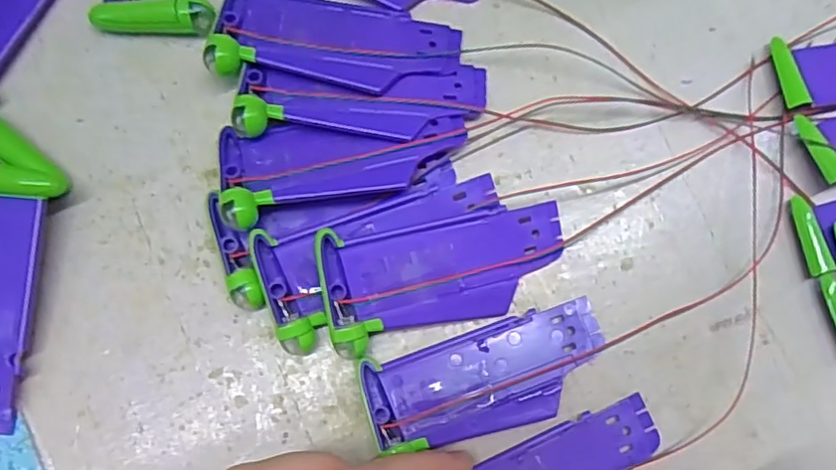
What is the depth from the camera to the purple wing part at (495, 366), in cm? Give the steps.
Edge pixels: (366, 411), (603, 343)
Physical size across the view ≈ 9.0 cm
Size in pixels = √((603 - 366)² + (411 - 343)²) = 247 px
Focal length ≈ 590 px
Depth = focal length × physical size / size in pixels = 590 × 9.0 / 247 = 21.5 cm
